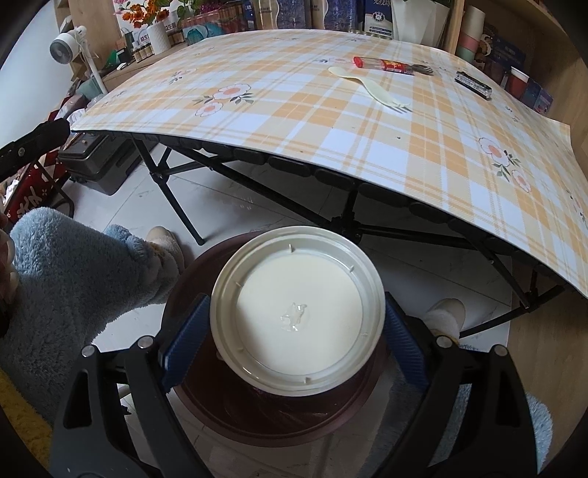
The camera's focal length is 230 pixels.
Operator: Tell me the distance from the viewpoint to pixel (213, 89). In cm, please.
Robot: 20.1 cm from the camera.
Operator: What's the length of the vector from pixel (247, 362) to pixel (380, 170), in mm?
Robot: Just about 129 mm.
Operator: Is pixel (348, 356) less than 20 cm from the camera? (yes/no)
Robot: yes
